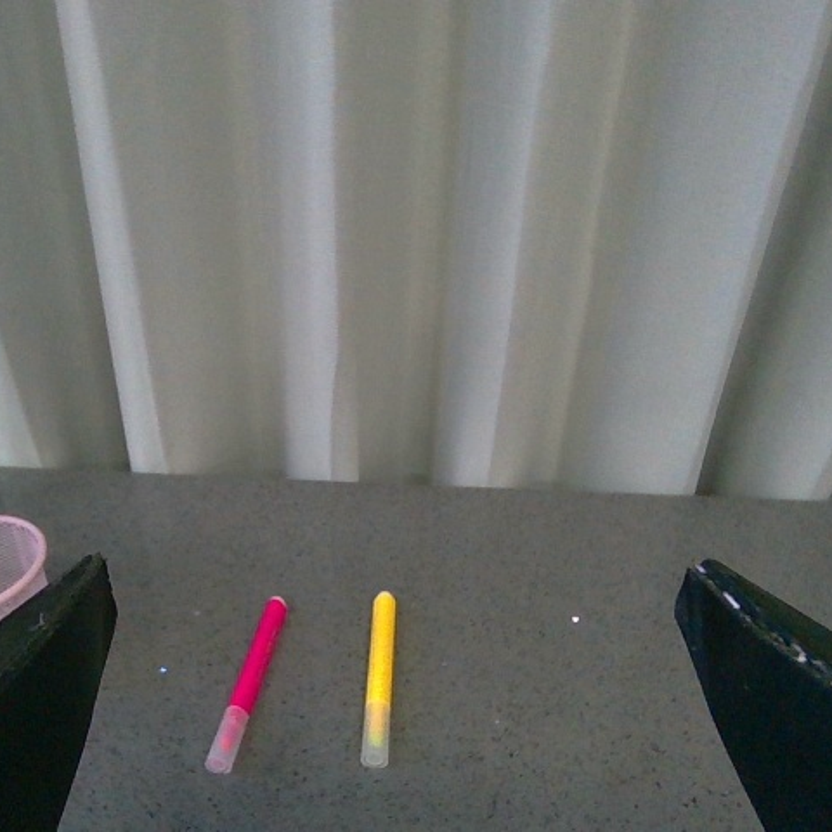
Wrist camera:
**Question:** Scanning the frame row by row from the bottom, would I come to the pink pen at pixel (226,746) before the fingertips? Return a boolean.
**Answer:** True.

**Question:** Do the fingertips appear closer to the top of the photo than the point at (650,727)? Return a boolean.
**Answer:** True.

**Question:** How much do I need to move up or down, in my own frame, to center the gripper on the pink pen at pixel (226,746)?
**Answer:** 11.3in down in the tool frame.

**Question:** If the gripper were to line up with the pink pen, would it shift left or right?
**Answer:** Going by the photo, left.

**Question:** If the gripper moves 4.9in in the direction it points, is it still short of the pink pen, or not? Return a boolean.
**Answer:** true

